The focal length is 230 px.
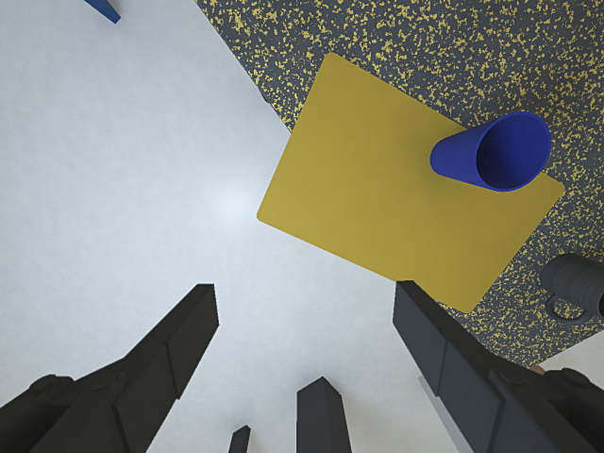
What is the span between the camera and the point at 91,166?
122.6cm

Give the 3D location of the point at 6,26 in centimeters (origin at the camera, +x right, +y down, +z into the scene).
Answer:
(-138.6, -93.5, 105.6)

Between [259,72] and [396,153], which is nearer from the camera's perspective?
[259,72]

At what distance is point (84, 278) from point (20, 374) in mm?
972

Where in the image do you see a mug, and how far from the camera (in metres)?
[575, 286], 0.350 metres

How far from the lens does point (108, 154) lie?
121.0cm

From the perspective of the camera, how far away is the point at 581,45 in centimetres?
30.9

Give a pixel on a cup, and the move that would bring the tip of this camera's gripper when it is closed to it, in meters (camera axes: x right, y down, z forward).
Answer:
(496, 154), offset (0.254, -0.133, 0.183)

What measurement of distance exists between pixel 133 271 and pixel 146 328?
0.420m

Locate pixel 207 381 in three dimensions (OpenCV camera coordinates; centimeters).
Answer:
(-68.4, 111.9, 162.6)

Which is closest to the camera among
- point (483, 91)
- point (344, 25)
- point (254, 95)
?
point (344, 25)

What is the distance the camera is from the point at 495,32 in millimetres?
304

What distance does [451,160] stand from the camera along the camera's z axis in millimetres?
285

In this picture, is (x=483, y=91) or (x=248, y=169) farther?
(x=248, y=169)

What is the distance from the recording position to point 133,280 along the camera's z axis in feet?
4.621

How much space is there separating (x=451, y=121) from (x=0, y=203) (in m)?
2.139

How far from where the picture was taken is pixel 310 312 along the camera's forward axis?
4.873 feet

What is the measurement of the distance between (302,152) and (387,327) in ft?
5.051

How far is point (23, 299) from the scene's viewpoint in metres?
1.434
